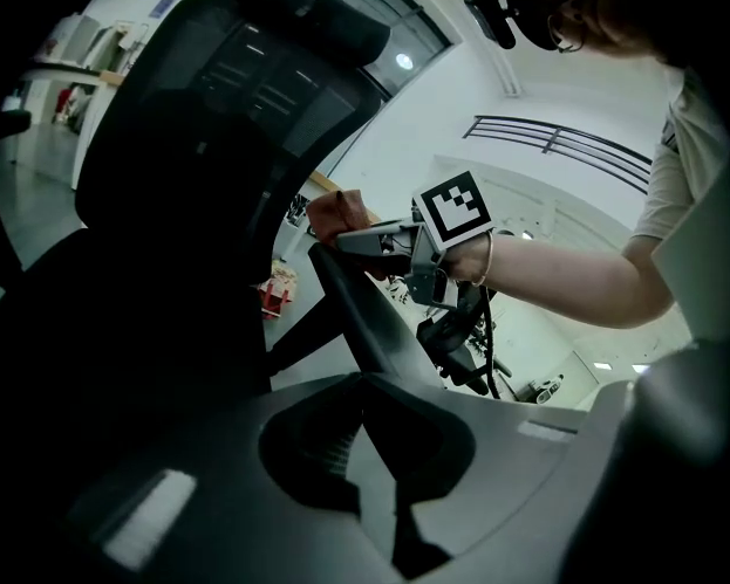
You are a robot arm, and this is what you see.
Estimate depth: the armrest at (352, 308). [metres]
0.155 metres
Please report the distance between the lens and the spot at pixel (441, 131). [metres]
2.245 metres
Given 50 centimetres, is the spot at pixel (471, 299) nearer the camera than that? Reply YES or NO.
NO
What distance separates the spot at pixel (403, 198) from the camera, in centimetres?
285.5 centimetres
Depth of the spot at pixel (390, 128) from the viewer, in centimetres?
206.9 centimetres
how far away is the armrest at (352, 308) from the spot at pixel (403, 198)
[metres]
3.243 metres
